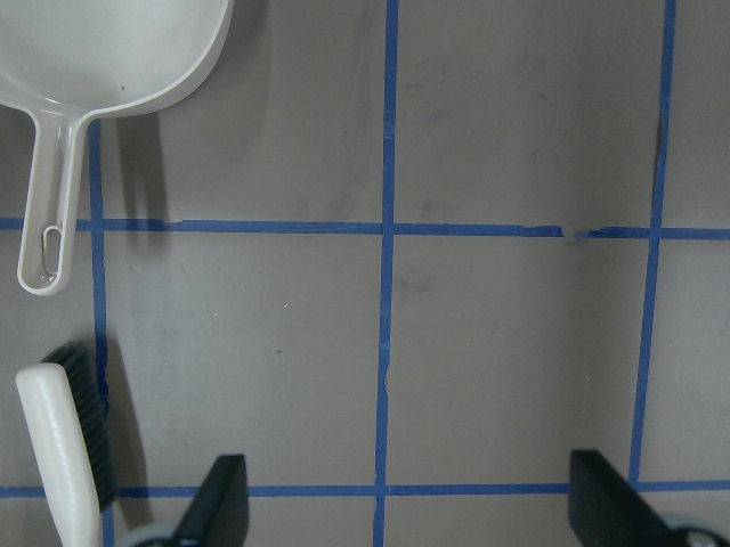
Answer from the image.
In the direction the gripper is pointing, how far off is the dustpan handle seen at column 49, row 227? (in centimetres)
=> 21.5 cm.
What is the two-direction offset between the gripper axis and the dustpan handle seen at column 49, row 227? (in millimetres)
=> 235 mm to the left / 71 mm up.
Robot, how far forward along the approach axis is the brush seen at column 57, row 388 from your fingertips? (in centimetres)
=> 23.7 cm.
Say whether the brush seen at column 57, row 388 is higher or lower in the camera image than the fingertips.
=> Higher.
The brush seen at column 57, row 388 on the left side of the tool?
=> Yes.
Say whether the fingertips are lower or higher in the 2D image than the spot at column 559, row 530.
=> Higher.
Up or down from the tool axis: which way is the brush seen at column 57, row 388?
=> Down.
